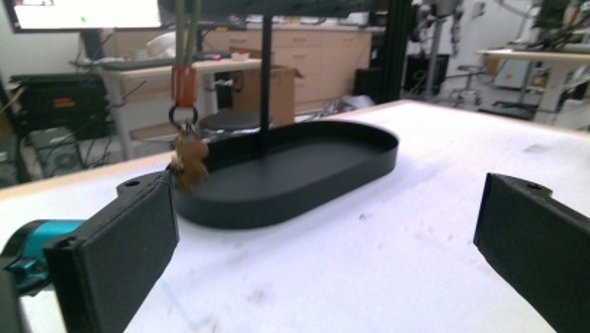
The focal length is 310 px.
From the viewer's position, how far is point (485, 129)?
1.846 ft

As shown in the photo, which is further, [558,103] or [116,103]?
[558,103]

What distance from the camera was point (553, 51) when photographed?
1.892 m

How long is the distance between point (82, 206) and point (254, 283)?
201 mm

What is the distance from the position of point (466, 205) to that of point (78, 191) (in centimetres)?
40.2

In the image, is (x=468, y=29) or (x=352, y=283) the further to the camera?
(x=468, y=29)

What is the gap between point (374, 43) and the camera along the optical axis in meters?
3.429

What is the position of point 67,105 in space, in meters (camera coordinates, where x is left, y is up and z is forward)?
(1.646, 0.438, 2.241)

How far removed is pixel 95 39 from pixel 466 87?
4.049 meters

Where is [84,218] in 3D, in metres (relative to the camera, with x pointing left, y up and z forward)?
(0.191, -0.047, 0.282)

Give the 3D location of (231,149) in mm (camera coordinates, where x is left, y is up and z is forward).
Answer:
(80, 22, 397)

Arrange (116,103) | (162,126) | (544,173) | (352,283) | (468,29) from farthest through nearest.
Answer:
(468,29) → (162,126) → (116,103) → (544,173) → (352,283)

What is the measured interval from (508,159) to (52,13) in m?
1.679

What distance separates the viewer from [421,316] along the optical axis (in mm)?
189

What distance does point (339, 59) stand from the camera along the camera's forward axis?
3194mm

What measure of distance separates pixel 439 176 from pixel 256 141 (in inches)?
9.14

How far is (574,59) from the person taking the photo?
1.688m

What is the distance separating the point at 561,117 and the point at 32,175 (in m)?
2.904

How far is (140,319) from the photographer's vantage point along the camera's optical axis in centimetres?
18.4

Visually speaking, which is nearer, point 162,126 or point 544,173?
point 544,173

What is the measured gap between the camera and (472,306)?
196mm

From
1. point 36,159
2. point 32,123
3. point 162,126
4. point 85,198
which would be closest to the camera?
point 85,198

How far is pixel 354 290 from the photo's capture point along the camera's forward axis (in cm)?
20.7
